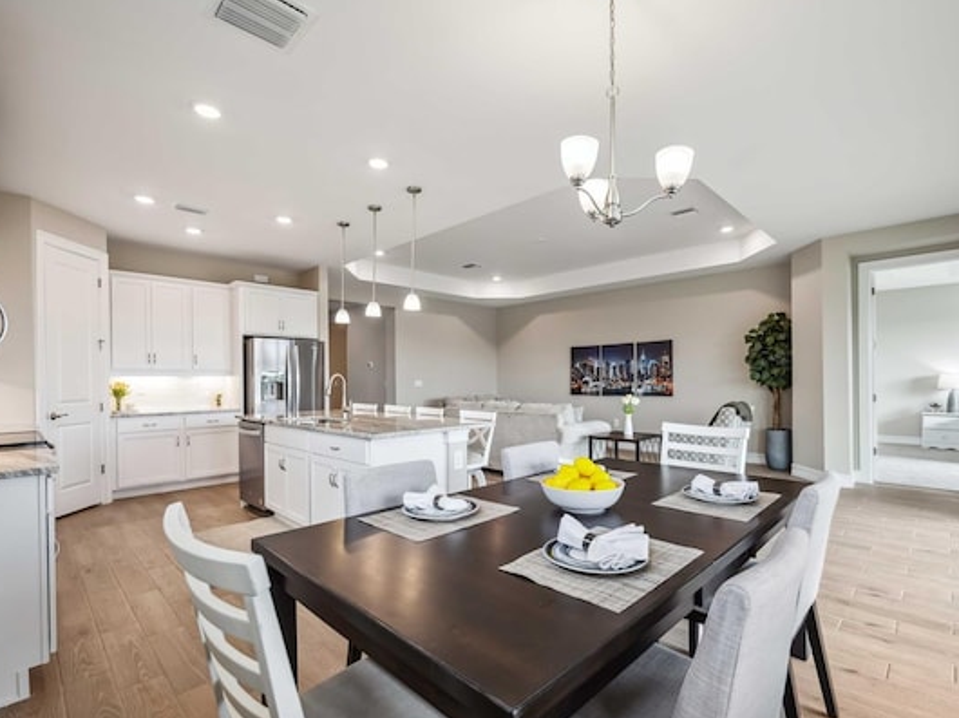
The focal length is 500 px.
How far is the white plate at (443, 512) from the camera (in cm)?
159.0
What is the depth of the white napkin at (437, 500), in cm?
164.3
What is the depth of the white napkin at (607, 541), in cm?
118.9
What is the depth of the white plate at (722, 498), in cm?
175.4
